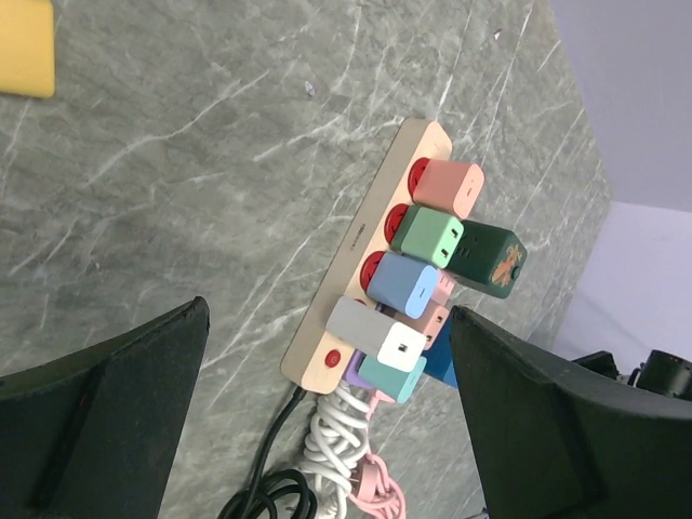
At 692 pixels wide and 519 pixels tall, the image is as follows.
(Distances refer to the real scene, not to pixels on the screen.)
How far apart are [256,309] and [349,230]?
103 mm

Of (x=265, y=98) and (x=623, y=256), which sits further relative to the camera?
(x=623, y=256)

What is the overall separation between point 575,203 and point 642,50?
277 millimetres

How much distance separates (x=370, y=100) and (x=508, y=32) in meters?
0.22

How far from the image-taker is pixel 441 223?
13.04 inches

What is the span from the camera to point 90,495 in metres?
0.08

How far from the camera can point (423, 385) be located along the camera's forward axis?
529mm

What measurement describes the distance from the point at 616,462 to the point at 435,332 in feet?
0.99

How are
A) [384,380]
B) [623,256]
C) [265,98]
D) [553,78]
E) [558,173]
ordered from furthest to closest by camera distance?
[623,256] → [558,173] → [553,78] → [384,380] → [265,98]

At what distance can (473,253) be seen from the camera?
0.40 meters

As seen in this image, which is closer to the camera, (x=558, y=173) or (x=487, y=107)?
(x=487, y=107)

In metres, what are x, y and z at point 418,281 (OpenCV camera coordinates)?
(0.057, 0.015, 0.326)

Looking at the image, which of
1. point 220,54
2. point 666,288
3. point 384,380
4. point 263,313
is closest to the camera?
point 220,54

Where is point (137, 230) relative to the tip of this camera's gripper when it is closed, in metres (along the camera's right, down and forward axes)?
(-0.114, -0.036, 0.096)

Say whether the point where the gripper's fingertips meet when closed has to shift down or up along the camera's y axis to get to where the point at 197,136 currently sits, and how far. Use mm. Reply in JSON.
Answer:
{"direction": "up", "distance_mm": 93}

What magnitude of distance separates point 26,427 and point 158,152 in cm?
20.3

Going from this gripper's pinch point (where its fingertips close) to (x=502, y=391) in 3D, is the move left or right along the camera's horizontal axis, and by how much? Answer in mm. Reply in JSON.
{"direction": "right", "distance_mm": 43}

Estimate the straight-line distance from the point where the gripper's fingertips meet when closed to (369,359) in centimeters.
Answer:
22.3

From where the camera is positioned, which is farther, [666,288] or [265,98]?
[666,288]

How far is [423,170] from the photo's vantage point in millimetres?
360

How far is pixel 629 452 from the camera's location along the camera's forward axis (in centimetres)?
5.4

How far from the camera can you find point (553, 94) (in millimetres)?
553

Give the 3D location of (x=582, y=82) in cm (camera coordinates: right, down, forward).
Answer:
(33.4, -25.2, 58.8)

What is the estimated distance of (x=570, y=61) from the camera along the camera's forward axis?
21.87 inches

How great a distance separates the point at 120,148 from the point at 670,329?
3.029 ft

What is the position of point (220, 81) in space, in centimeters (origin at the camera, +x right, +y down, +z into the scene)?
(-7.5, -10.9, 25.3)

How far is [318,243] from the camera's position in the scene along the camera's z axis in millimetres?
344
